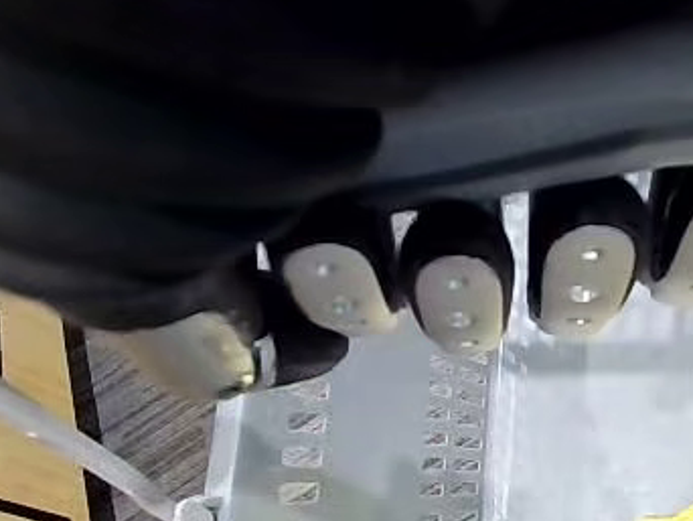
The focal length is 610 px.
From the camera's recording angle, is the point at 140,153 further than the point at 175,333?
No

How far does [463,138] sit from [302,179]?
17 mm

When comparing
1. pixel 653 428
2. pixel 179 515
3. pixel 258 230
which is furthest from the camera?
pixel 653 428

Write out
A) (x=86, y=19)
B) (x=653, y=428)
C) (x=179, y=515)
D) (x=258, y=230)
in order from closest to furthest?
(x=86, y=19)
(x=258, y=230)
(x=179, y=515)
(x=653, y=428)

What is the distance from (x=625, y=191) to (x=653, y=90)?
0.017 metres

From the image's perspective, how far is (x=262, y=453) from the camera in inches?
8.54

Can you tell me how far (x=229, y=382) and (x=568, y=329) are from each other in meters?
0.054

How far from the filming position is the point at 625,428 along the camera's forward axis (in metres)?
0.300

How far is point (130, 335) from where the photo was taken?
3.36 inches

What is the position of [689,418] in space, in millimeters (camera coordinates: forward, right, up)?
(283, 174, -79)

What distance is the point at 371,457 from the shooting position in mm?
260

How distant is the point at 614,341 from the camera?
0.316 metres

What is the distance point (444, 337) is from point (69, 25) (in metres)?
0.061

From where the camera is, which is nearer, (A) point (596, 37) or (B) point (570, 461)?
(A) point (596, 37)

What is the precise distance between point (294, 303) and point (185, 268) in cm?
2.4

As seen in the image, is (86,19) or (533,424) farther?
(533,424)

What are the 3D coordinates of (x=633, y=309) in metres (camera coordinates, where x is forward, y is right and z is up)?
(0.316, 0.156, -0.025)

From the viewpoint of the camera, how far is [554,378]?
12.97 inches

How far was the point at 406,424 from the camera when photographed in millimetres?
278

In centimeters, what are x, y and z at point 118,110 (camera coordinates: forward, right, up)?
(5.6, -1.8, 1.2)

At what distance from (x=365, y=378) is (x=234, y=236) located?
19.7cm

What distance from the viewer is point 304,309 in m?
0.092

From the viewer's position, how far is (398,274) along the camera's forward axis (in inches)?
3.33
